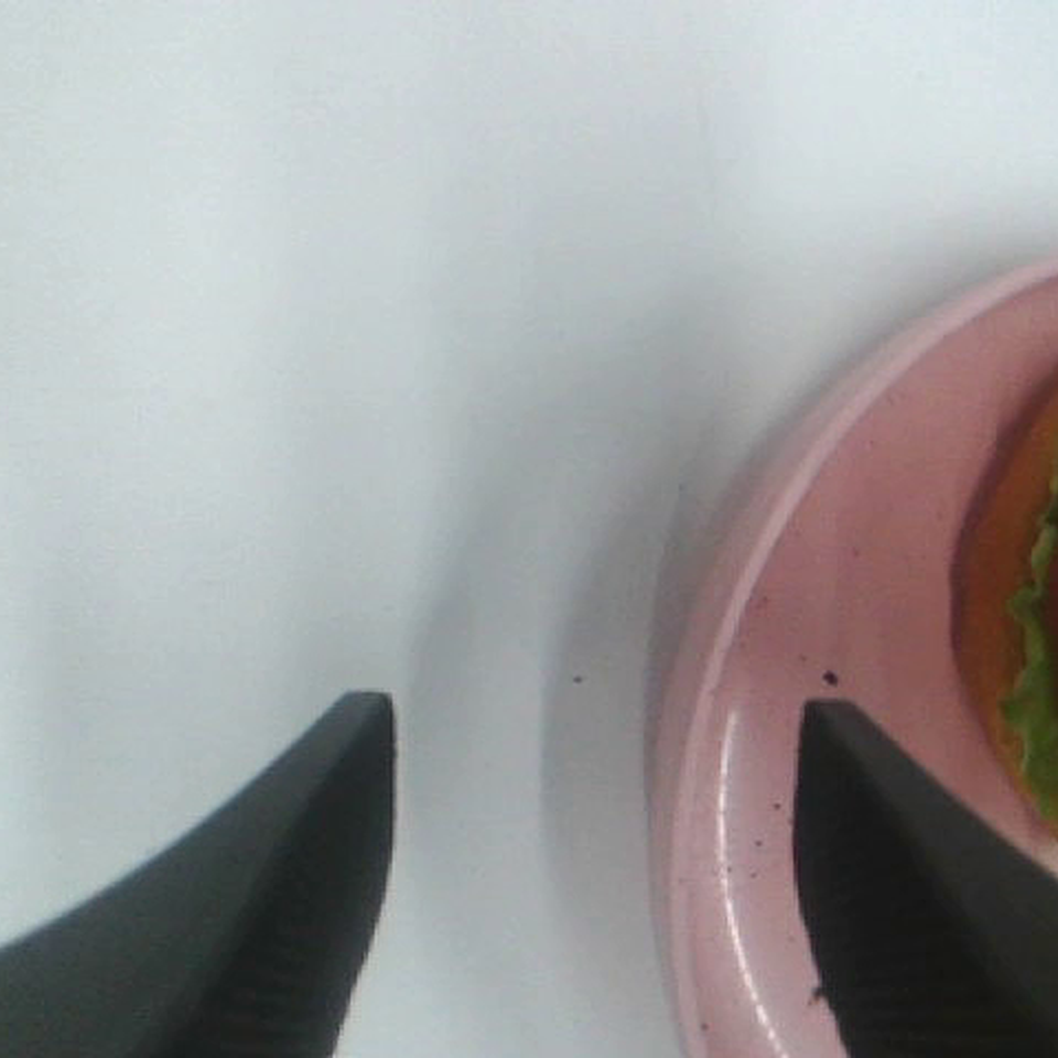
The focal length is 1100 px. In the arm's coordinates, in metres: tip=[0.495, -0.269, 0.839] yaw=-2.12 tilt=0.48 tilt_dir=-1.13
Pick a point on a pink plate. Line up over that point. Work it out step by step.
Pink plate: pixel (832, 574)
Spot straight below the gripper: (482, 681)
Gap right in the picture: about 0.065 m
Gap up in the picture: about 0.019 m
Picture right, in the arm's axes = (cos(yaw), sin(yaw)) = (cos(-2.12), sin(-2.12)) = (-0.522, -0.853)
Picture up, in the arm's axes = (-sin(yaw), cos(yaw)) = (0.853, -0.522)
Move = gap right * picture right + gap up * picture up = 0.065 * (-0.522, -0.853) + 0.019 * (0.853, -0.522) = (-0.018, -0.065) m
Goal = tip + move = (0.495, -0.269) + (-0.018, -0.065) = (0.477, -0.334) m
Distance to move = sqrt((-0.018)^2 + (-0.065)^2) = 0.067 m
Lined up already (within 0.02 m)? 0.067 >= 0.02, so no
